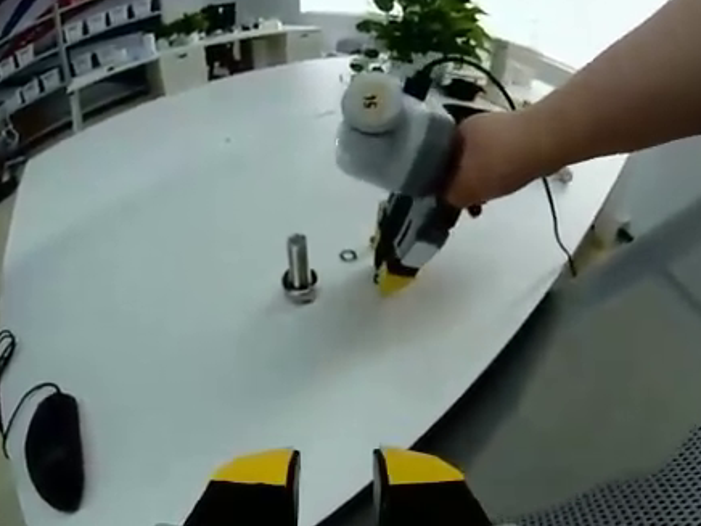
the stud at x=299, y=266 depth from viewpoint (meters): 0.304
the mouse at x=55, y=449 camera distance (meters): 0.169
direct distance the stud at x=299, y=266–pixel x=196, y=271 (meters): 0.137
the small washer at x=349, y=256 depth from viewpoint (meters): 0.381
